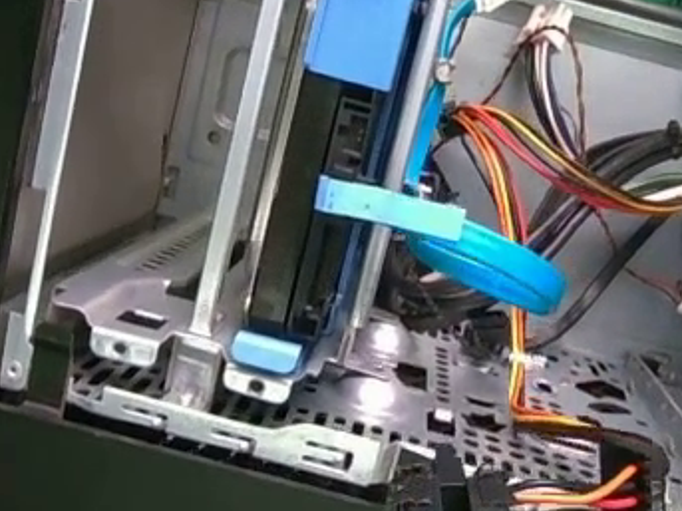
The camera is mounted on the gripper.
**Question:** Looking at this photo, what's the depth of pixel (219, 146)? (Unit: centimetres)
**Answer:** That's 35.1 cm.

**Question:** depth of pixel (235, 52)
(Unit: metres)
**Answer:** 0.344 m or so.

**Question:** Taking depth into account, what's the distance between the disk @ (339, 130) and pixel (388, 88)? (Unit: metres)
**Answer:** I get 0.016 m.

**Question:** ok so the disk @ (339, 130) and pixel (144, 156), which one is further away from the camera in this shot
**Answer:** It's pixel (144, 156).

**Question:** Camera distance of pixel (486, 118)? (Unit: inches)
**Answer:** 11.5 in.

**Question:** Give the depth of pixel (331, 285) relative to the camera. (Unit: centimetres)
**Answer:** Around 20.4 cm.

